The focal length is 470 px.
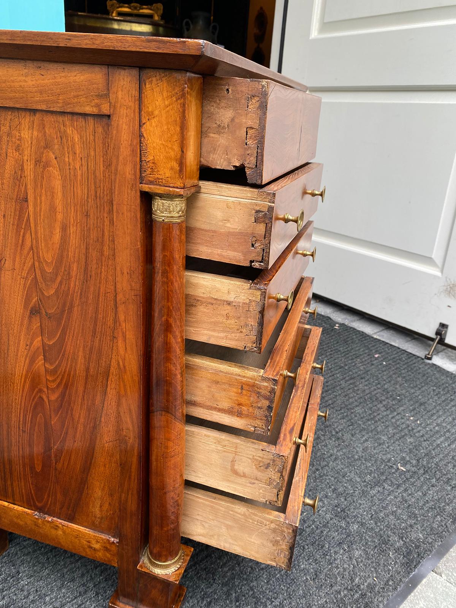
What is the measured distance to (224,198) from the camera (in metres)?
0.53

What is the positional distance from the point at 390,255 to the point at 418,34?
65cm

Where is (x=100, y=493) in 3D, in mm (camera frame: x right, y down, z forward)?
(-171, 253, 628)

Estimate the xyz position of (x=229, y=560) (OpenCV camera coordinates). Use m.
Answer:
(0.00, 0.42, 0.77)

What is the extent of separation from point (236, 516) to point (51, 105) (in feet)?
1.81

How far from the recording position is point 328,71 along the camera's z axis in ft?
5.26

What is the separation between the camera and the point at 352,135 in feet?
5.23

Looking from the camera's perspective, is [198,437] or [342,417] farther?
[342,417]

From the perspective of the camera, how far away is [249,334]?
56 centimetres

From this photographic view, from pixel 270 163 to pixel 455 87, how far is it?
1.07m

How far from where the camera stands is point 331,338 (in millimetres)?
1567

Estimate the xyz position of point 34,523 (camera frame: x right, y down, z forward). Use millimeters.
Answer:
(-280, 317, 680)

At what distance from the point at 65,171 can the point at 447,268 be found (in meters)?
1.25

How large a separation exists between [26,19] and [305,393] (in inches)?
28.2

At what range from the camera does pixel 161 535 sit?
616mm

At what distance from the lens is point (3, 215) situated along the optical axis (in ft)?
1.79

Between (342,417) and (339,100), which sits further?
(339,100)

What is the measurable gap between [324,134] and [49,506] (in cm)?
146

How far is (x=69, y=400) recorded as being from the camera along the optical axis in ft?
1.97

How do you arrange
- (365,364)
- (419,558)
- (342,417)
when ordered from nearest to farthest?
(419,558), (342,417), (365,364)

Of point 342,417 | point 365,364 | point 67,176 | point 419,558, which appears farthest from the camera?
point 365,364

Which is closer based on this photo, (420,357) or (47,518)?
(47,518)

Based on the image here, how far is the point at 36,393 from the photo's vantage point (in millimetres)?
615
